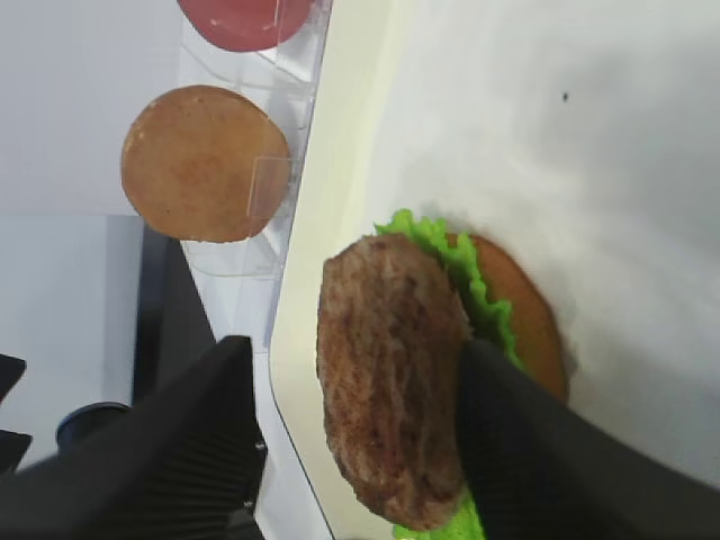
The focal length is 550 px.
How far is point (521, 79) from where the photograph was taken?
175 millimetres

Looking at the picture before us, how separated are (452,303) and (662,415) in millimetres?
58

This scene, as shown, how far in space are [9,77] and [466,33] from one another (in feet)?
2.14

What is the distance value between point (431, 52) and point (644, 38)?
0.09 metres

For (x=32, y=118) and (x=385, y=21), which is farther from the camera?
(x=32, y=118)

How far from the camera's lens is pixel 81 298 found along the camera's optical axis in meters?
1.02

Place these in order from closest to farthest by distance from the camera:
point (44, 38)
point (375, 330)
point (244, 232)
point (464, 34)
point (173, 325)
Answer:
point (375, 330) → point (464, 34) → point (244, 232) → point (44, 38) → point (173, 325)

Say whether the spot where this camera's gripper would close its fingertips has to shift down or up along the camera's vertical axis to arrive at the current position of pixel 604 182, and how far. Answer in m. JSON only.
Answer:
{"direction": "up", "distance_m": 0.044}

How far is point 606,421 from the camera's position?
5.92 inches

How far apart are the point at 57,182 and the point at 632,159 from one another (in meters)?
0.75

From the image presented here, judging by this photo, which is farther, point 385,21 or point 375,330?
point 385,21

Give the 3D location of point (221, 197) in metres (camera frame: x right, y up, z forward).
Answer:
(-0.087, 0.034, 0.336)

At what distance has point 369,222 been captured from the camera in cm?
26.5

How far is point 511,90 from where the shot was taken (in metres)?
0.18

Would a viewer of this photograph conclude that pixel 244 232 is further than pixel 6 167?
No

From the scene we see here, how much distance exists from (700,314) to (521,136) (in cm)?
7.5

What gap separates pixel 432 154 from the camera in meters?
0.22

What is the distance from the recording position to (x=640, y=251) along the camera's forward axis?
14.0 centimetres

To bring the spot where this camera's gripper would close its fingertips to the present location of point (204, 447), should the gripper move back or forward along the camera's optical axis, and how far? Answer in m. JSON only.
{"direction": "back", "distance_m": 0.035}

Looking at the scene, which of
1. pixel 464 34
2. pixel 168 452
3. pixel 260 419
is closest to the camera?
pixel 168 452

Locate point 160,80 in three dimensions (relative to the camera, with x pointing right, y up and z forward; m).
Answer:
(-0.267, 0.227, 0.728)

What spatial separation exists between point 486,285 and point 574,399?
4.2 centimetres

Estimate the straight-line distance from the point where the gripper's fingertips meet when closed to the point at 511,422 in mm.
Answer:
43

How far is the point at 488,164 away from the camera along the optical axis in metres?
0.19

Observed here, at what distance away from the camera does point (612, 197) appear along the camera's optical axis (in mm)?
147

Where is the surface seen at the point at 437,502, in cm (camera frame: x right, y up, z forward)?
(2.0, -6.8, 15.1)

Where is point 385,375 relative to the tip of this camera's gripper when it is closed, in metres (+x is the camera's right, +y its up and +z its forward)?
(0.007, -0.013, 0.049)
